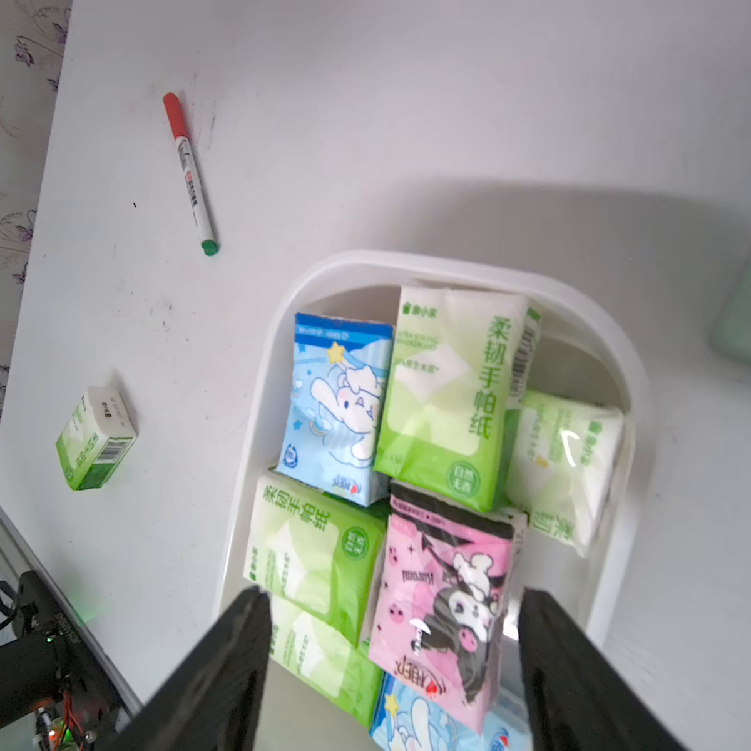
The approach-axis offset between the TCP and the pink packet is 0.043 m.
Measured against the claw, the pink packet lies right.
